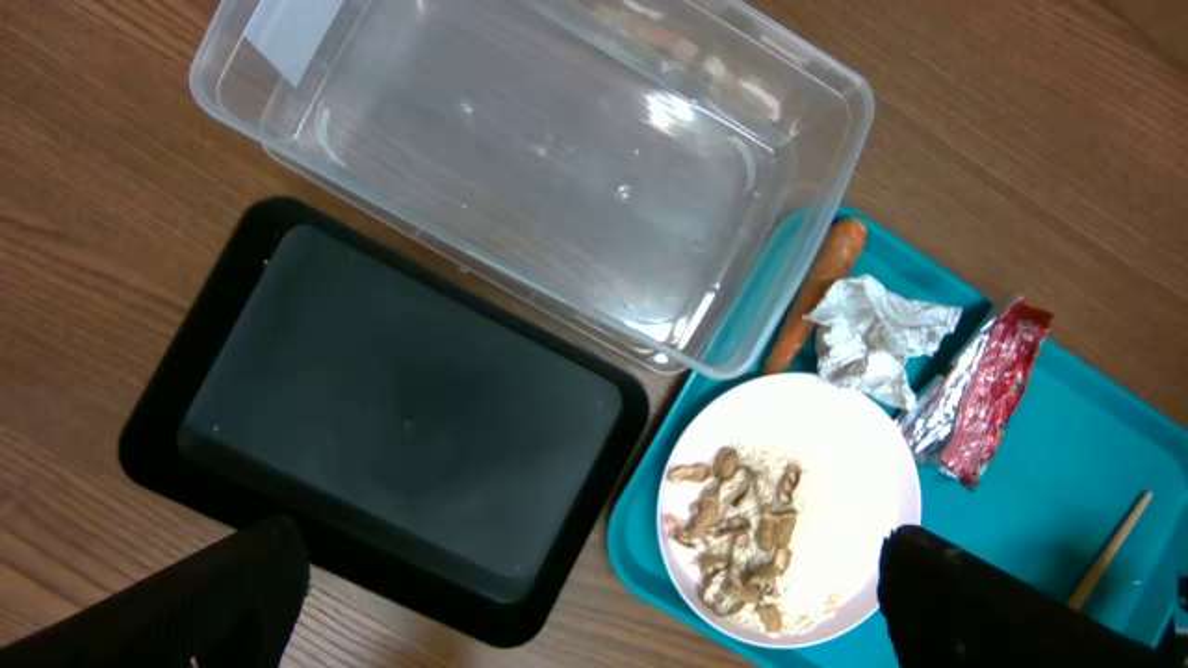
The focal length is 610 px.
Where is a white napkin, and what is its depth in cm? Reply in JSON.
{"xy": [880, 327], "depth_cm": 38.7}
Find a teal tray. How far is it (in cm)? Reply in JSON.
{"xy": [1096, 448], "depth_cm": 45.6}
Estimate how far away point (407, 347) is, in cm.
39.1
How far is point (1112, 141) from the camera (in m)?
0.461
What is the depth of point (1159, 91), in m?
0.466
